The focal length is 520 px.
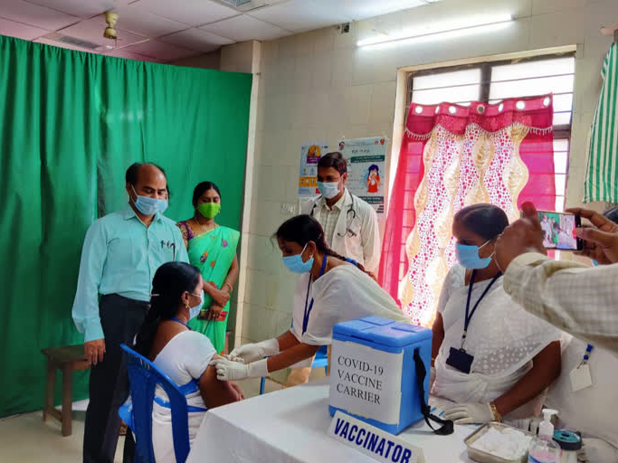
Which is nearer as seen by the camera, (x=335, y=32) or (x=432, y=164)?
(x=432, y=164)

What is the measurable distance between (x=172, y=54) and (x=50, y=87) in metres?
1.94

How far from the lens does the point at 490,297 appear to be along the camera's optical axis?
62.1 inches

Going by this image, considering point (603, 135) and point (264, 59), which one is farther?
point (264, 59)

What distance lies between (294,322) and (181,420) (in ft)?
2.19

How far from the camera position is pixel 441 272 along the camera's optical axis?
3.09 m

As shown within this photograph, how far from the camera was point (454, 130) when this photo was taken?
10.1 feet

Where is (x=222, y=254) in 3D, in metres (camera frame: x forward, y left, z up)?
(3.39, 0.56, -0.15)

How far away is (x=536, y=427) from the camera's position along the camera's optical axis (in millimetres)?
1355

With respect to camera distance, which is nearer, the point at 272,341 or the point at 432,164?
the point at 272,341

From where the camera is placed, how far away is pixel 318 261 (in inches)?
77.3

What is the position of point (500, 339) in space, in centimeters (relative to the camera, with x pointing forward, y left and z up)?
(148, -55, -31)

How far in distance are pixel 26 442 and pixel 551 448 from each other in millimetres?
2825

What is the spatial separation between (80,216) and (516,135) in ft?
8.77

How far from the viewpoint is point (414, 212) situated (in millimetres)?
3292

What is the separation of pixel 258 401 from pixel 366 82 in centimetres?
268

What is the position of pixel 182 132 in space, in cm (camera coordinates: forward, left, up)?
(387, 94, 74)

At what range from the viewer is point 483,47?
3003 millimetres

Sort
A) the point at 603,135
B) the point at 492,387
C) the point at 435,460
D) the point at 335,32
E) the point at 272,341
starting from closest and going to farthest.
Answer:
the point at 435,460
the point at 492,387
the point at 272,341
the point at 603,135
the point at 335,32

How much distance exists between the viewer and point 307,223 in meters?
1.96

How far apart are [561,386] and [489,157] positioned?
5.65 ft

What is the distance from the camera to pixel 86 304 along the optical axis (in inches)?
93.9

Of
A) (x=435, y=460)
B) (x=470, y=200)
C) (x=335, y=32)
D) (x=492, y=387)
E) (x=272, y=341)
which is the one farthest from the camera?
(x=335, y=32)
